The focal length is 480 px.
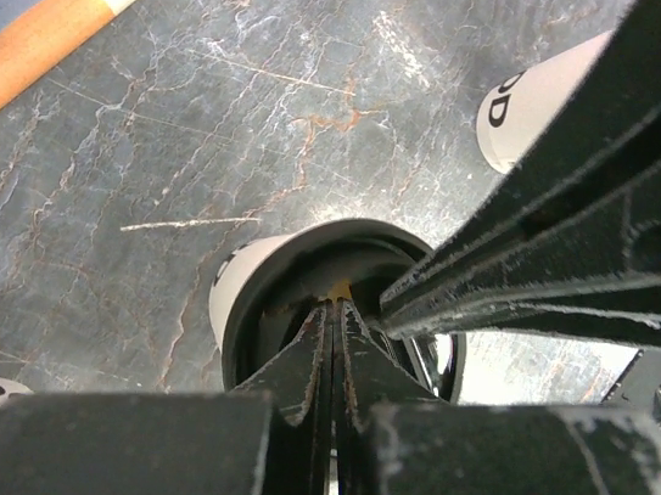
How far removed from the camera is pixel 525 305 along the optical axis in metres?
0.110

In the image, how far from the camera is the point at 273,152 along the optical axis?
0.258 meters

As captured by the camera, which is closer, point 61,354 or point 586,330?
point 586,330

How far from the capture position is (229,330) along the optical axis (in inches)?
5.58

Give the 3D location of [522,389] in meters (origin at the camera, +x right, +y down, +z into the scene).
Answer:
(0.138, 0.102, 0.338)

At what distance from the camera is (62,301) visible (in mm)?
227

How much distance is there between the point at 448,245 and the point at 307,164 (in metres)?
0.164

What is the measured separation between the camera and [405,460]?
0.031 m

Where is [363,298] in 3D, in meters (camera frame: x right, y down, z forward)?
(0.011, 0.017, 0.155)

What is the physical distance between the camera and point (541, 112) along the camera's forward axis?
9.65 inches

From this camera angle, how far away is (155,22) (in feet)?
0.758

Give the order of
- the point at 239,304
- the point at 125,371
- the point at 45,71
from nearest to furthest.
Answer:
1. the point at 239,304
2. the point at 45,71
3. the point at 125,371

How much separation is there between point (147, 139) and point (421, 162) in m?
0.156

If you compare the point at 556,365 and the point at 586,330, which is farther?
the point at 556,365

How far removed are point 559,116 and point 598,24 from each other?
31.7 centimetres

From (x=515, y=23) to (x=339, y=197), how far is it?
16.9 cm

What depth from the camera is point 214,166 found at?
0.247m

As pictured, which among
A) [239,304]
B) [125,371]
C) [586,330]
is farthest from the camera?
[125,371]

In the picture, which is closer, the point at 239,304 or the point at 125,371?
the point at 239,304

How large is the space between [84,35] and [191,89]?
1.99 inches

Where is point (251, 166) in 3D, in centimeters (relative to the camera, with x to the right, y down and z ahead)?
(-4.2, -4.3, 25.4)

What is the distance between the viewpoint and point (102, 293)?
0.764ft

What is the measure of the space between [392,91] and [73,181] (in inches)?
6.98
